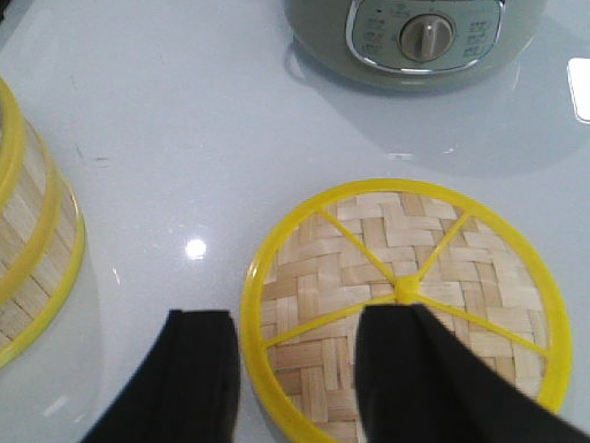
What is the depth value of point [357, 44] (mm)? 461 millimetres
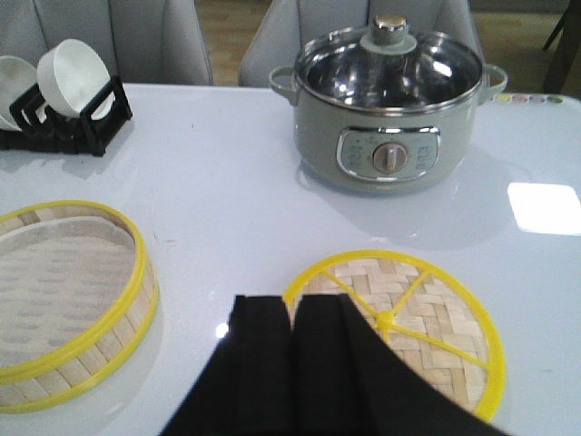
What is the depth value of point [284, 380] (mm)? 81 millimetres
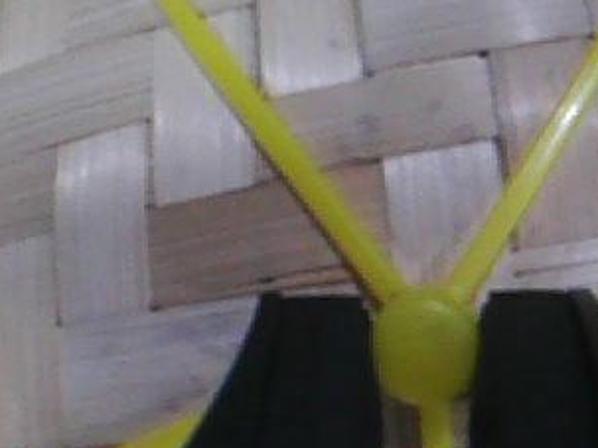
What is the depth value of point [14, 6] (mm)? 158 millimetres
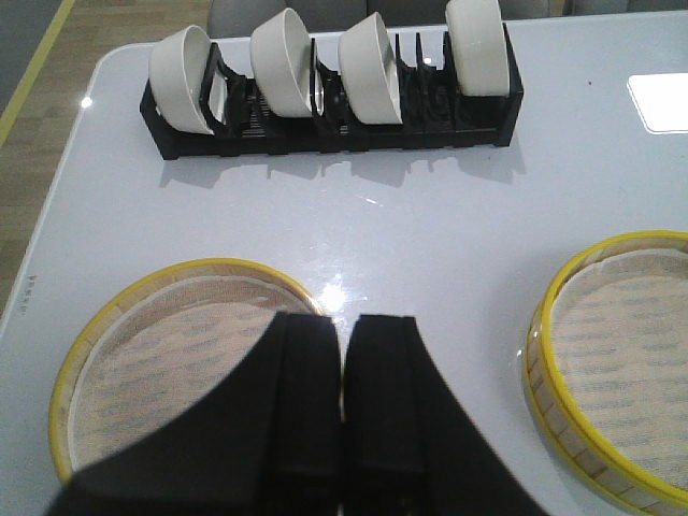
What is the depth value of point [116, 414] (mm)? 430 millimetres
